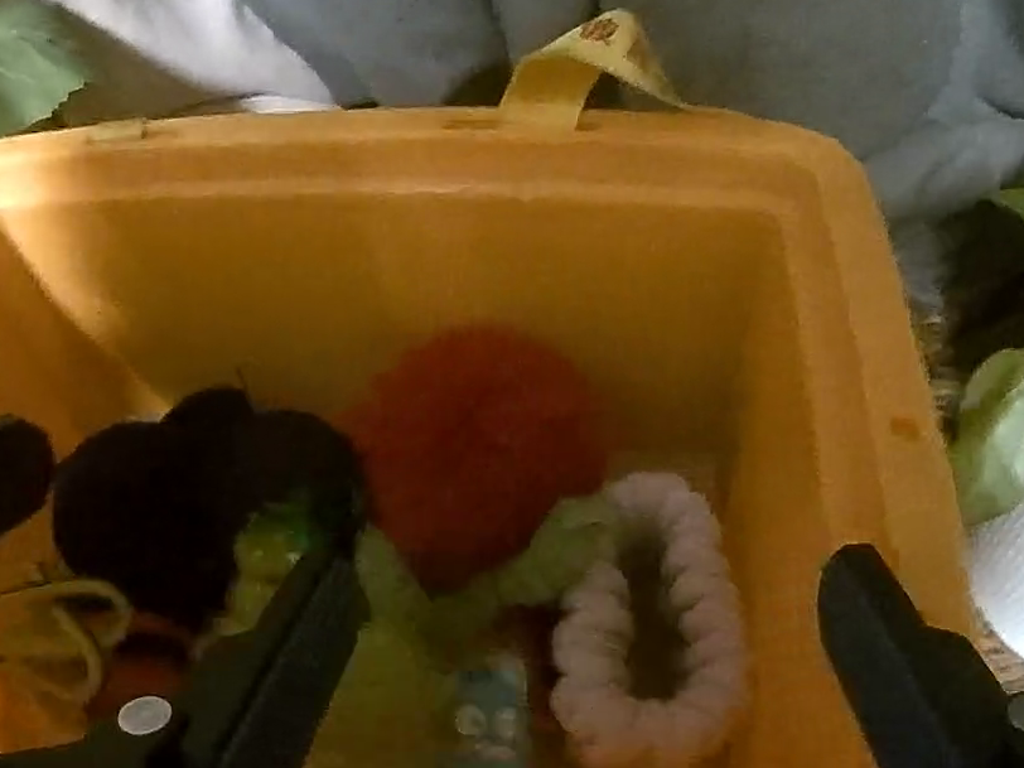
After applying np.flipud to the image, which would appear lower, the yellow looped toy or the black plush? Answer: the black plush
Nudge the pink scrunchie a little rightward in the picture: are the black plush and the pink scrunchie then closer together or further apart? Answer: further apart
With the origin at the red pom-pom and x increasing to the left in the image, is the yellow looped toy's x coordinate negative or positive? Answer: positive
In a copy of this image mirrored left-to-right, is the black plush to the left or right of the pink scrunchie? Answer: right
